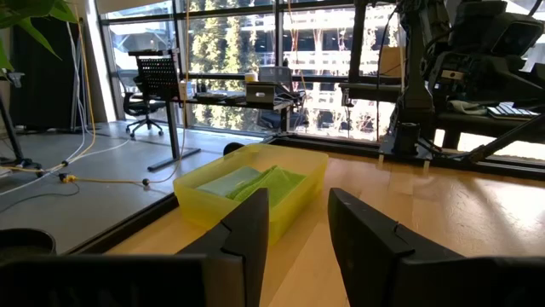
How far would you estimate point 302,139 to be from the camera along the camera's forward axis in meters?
0.877

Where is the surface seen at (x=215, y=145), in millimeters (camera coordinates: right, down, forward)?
(-816, -148, 3757)

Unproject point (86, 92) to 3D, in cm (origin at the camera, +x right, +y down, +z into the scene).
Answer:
(-289.8, -97.9, 419.4)

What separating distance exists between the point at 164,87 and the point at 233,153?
2.099 m

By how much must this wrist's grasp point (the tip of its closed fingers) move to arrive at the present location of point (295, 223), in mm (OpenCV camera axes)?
(23, 92, 343)

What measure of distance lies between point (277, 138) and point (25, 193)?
8.941 feet

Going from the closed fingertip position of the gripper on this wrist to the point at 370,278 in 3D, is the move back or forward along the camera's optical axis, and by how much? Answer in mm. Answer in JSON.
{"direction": "back", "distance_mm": 40}

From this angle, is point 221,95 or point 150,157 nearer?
point 221,95

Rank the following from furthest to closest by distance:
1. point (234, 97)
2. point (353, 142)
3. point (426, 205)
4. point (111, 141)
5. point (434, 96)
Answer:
point (111, 141) > point (234, 97) > point (353, 142) > point (426, 205) > point (434, 96)

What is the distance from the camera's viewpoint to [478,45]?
0.419 m

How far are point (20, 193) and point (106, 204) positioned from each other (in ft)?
2.900

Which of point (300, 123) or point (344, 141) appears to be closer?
point (344, 141)

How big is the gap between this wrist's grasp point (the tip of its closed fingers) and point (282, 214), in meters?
0.300

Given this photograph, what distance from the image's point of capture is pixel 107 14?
4.354 metres

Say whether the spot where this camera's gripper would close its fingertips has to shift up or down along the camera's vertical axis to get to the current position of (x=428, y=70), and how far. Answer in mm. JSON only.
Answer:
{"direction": "up", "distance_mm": 189}

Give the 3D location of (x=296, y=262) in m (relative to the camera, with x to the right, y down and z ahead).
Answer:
(0.029, 0.141, 0.366)

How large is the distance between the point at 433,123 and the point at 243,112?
331.4 cm

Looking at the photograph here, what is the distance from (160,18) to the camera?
385.8 cm

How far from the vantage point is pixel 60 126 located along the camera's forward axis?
4.070 meters

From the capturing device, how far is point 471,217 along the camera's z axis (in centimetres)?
46.6

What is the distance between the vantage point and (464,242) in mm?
401

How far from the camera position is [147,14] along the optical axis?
3.942m

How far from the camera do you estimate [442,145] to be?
1.023 meters

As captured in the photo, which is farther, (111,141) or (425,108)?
(111,141)

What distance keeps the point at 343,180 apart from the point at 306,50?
2.981 m

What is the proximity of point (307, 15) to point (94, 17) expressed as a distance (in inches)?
137.63

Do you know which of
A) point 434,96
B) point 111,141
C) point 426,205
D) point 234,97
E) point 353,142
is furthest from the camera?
point 111,141
